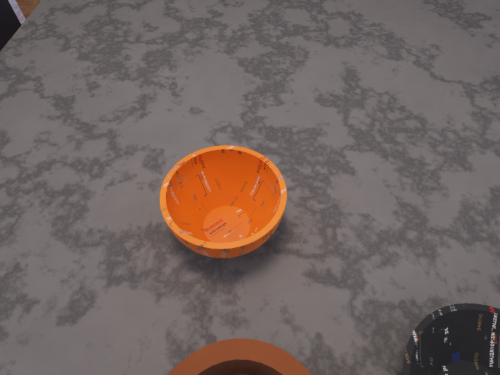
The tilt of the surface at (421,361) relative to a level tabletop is 47°.
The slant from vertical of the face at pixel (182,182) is 14°.
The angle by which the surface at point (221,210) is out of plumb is 89°.
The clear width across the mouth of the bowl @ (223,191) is 83 millimetres.
